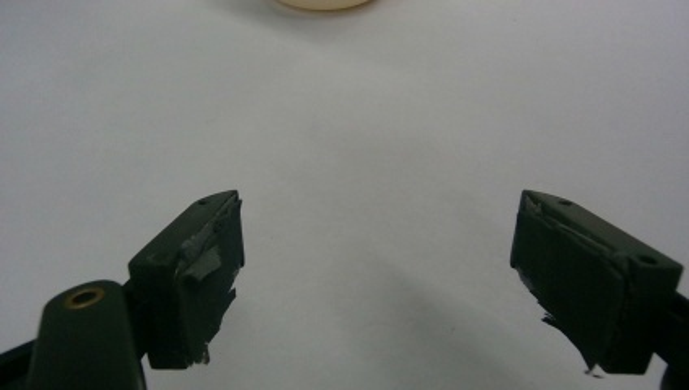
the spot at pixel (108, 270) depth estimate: 13.9 cm
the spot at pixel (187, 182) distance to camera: 16.1 cm
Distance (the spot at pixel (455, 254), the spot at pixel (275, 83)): 13.2 cm
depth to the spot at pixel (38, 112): 18.5 cm
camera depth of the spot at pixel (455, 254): 14.3 cm
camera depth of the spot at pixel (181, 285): 6.6 cm
